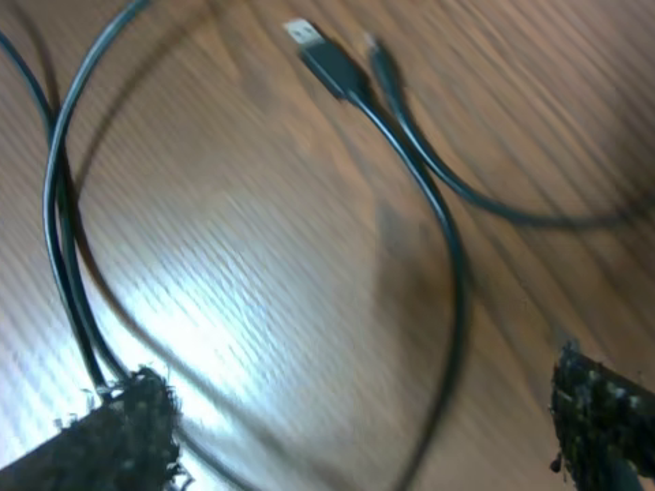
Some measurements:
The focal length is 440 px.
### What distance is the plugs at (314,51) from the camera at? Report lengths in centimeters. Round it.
Estimated at 18 cm.

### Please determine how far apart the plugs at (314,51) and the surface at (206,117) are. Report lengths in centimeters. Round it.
I get 5 cm.

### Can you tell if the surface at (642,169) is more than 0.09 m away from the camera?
Yep

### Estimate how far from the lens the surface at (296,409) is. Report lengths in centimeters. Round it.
The surface at (296,409) sits about 18 cm away.

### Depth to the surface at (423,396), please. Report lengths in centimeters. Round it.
18 cm, roughly.

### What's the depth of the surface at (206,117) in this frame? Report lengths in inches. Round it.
Estimated at 8 in.

